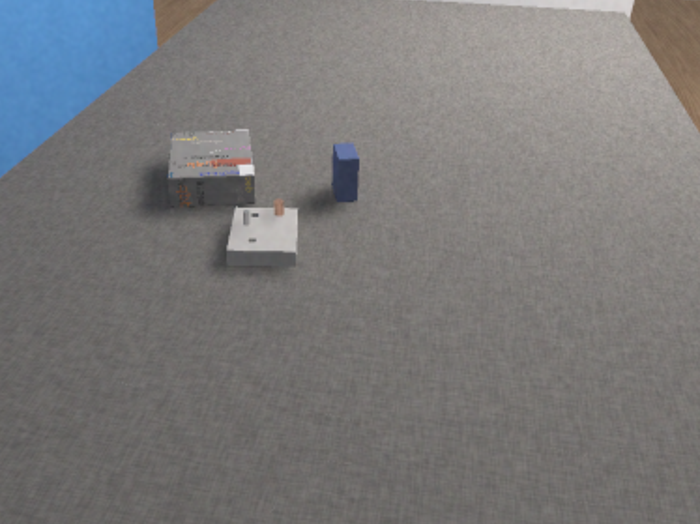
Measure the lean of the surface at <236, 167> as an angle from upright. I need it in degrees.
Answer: 88
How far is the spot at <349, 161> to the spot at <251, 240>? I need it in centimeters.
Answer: 14.3
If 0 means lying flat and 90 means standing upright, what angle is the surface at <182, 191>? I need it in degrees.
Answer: 90
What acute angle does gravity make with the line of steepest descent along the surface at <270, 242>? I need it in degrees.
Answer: 88
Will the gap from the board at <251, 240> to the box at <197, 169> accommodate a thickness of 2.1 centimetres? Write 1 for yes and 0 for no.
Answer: 1
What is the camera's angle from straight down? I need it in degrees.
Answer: 57
